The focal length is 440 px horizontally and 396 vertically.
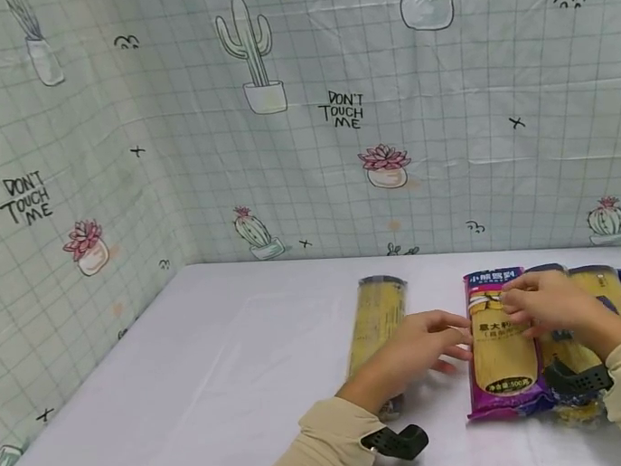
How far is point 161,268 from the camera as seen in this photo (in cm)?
80.8

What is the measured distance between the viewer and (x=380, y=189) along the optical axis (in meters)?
0.734

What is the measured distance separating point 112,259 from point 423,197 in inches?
18.93

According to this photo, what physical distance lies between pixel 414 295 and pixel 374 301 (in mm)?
85

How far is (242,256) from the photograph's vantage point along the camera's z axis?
87.4 cm

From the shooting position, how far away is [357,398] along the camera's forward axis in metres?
0.414

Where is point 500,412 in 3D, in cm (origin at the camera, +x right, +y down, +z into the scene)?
(20.6, 21.8, 44.8)

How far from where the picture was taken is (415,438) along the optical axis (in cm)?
41.0

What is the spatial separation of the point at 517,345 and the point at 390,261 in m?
0.315

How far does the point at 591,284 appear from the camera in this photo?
580 millimetres

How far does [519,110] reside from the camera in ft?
1.971

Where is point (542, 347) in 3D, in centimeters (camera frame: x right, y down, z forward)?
(28.6, 15.7, 50.3)

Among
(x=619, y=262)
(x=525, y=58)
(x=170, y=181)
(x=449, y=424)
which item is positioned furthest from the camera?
(x=170, y=181)

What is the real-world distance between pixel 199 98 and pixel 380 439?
59.2cm

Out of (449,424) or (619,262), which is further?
(619,262)

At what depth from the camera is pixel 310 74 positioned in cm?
64.6

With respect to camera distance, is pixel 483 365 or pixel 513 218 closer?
pixel 483 365

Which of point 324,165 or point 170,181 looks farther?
point 170,181

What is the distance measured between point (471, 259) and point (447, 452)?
396 millimetres

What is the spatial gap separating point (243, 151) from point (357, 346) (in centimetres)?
39.6

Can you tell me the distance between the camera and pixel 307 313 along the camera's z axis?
70.0cm

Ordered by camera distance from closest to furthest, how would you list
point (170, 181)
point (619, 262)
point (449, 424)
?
1. point (449, 424)
2. point (619, 262)
3. point (170, 181)

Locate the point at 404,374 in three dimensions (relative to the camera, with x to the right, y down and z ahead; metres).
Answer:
(0.094, 0.158, 0.428)
